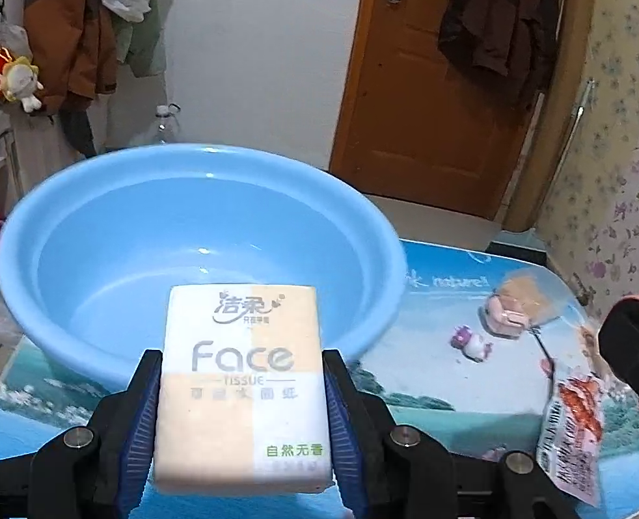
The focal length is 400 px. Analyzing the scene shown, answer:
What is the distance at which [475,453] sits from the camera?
24.8 centimetres

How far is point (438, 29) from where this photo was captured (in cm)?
138.2

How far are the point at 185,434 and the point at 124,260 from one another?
25.0cm

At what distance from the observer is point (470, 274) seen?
44.1 cm

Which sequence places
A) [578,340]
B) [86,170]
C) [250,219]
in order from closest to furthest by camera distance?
1. [86,170]
2. [250,219]
3. [578,340]

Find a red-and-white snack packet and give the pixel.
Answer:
(572, 428)

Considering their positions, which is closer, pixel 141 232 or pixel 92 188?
pixel 92 188

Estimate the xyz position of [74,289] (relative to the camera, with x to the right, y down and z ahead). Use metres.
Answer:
(-0.174, 0.023, 0.248)

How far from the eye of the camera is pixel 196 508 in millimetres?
179

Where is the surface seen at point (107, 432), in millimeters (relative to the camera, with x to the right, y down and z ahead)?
(-43, 37, 70)

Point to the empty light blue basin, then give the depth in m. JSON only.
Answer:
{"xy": [126, 233], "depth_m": 0.302}

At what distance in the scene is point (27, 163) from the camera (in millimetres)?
911

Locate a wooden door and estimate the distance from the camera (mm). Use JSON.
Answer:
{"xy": [408, 55], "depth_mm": 1449}

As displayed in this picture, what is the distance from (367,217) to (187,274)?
159mm

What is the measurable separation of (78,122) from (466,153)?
1.600 metres

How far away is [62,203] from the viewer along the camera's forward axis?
243 mm

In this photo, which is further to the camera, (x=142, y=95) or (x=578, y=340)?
(x=142, y=95)

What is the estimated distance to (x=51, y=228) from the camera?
8.99 inches

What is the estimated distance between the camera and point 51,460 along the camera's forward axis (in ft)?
0.188

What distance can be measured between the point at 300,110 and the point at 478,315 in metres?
1.393
